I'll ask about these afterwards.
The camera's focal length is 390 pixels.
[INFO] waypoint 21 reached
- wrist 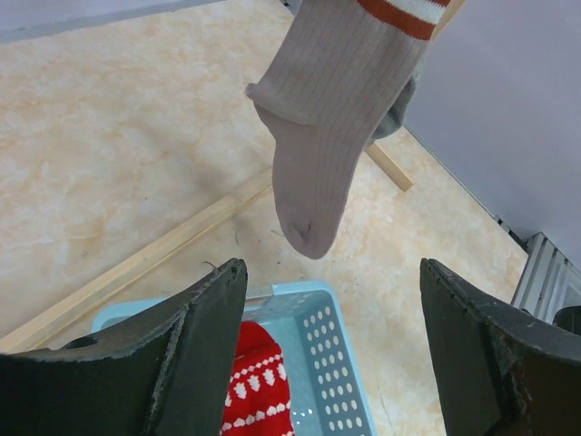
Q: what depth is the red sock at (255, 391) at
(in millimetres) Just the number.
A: 362
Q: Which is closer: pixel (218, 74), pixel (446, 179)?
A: pixel (218, 74)
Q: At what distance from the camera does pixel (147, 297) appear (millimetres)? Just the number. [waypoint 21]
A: 400
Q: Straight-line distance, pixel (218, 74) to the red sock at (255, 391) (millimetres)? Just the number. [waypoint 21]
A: 439
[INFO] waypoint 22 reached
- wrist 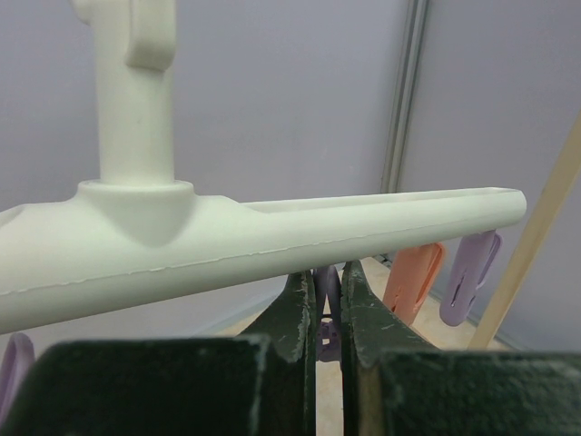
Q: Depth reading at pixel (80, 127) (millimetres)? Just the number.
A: 473
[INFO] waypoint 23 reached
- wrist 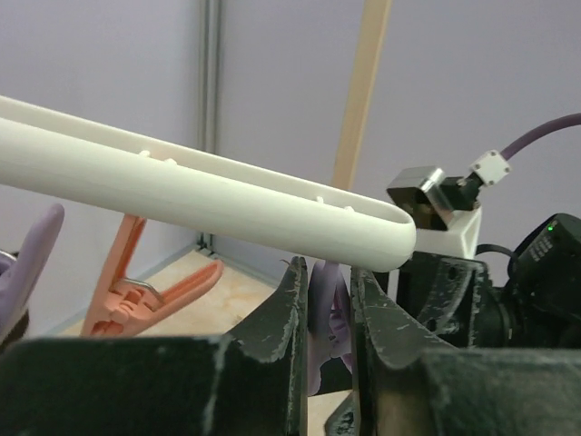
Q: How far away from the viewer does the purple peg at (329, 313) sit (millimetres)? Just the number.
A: 128
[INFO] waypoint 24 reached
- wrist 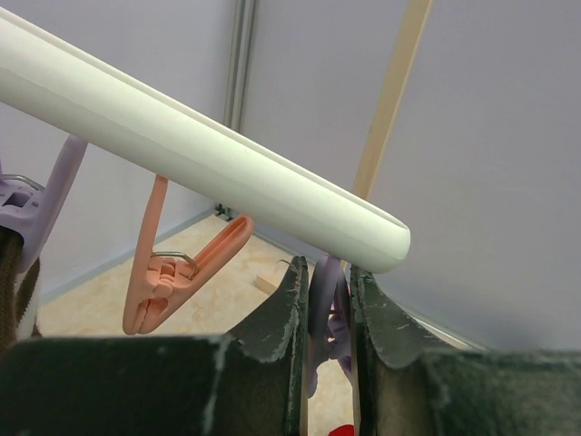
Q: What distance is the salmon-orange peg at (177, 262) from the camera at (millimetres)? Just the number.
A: 130
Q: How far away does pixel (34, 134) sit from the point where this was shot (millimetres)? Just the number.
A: 532
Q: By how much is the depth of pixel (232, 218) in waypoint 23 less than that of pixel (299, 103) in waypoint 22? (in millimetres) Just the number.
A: 526
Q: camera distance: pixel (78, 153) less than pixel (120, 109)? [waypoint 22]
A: no
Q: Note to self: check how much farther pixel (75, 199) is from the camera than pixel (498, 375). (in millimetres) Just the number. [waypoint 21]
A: 347
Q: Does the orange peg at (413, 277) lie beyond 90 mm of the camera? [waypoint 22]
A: yes
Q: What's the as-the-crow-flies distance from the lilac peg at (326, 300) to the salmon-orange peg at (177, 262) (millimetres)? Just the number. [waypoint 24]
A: 49
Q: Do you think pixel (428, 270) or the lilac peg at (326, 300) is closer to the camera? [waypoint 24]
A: lilac peg at (326, 300)
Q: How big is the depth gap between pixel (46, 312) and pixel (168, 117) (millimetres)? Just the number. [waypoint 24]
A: 496
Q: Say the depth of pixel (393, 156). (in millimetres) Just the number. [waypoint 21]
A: 664
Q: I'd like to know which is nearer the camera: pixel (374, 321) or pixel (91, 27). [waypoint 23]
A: pixel (374, 321)
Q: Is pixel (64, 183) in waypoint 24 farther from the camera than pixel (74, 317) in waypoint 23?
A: no
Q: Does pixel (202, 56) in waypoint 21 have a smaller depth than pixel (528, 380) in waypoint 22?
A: no
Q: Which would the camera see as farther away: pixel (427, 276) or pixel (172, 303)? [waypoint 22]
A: pixel (172, 303)
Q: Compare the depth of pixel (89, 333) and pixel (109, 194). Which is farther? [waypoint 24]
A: pixel (109, 194)
